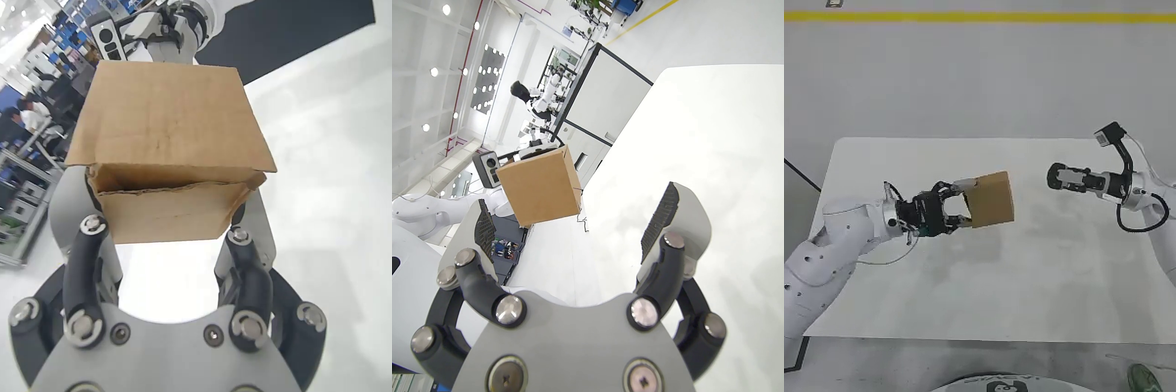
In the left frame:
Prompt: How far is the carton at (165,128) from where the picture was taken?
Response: 9.8 cm

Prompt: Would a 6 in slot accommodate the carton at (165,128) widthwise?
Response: Yep

